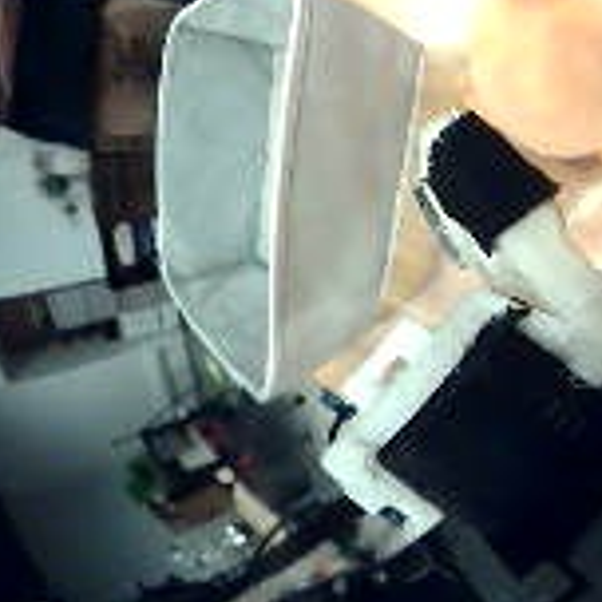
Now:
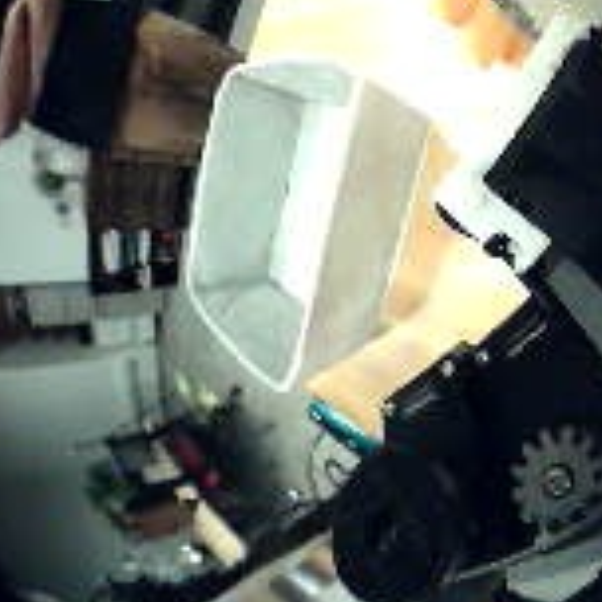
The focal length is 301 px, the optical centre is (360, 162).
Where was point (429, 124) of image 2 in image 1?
[420, 50]
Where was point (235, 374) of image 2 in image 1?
hidden
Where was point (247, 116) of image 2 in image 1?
[203, 73]
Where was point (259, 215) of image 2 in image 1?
[235, 188]
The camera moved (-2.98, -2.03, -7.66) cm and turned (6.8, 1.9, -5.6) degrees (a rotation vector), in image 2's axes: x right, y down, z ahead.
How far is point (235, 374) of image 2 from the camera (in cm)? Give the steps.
Same point in image 1: hidden, so can't triangulate
Depth ~ 180.0 cm
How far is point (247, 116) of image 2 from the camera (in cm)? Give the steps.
Same point in image 1: (203, 73)
Lens distortion: too large to triangulate
Depth ~ 40.5 cm
